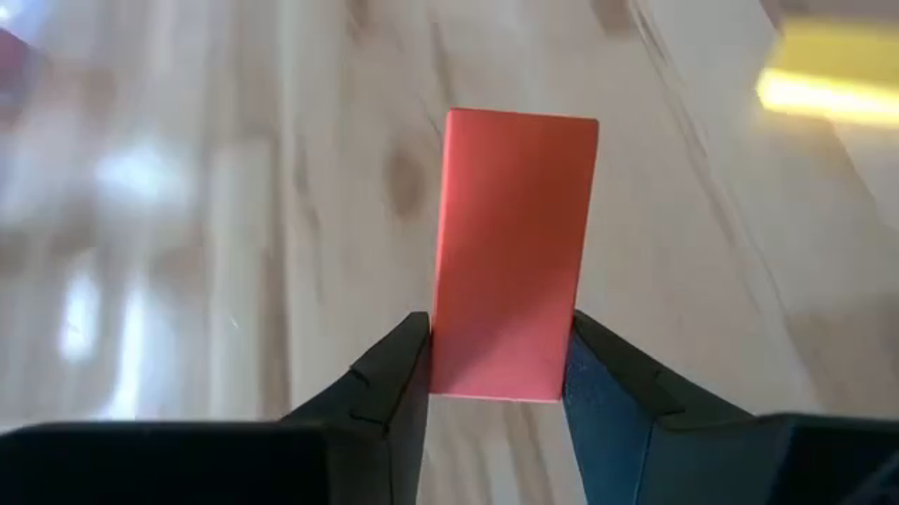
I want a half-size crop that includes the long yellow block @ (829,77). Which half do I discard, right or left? left
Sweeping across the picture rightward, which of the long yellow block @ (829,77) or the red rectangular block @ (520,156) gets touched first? the red rectangular block
